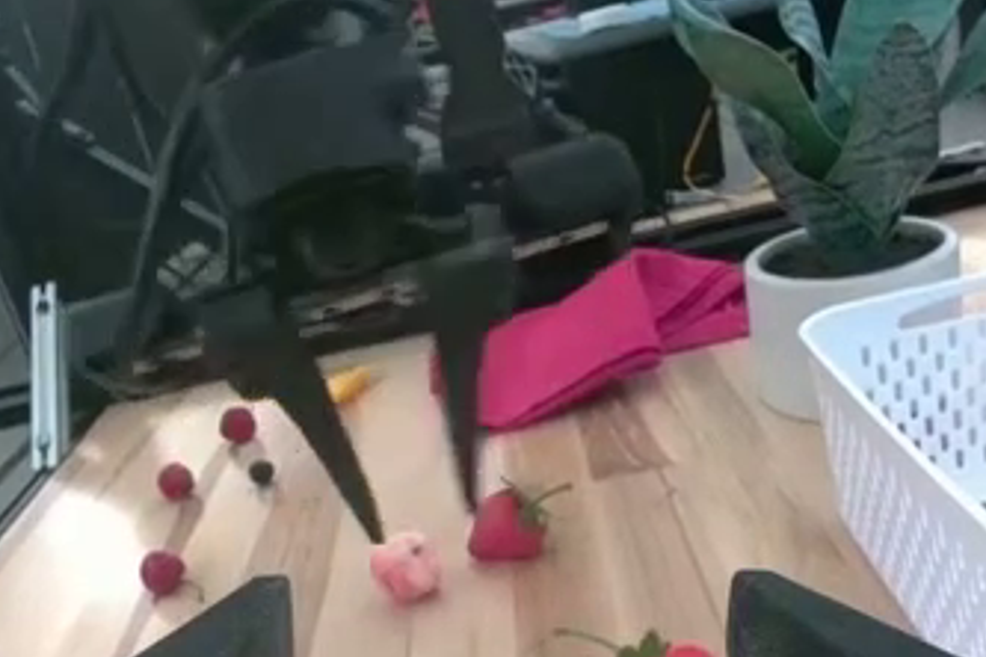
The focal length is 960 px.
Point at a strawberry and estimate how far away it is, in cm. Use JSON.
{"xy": [513, 516], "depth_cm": 42.8}
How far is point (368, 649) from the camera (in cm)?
40.1
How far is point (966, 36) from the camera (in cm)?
42.7
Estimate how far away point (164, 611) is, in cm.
46.9
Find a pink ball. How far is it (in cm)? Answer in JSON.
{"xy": [407, 569], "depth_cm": 41.4}
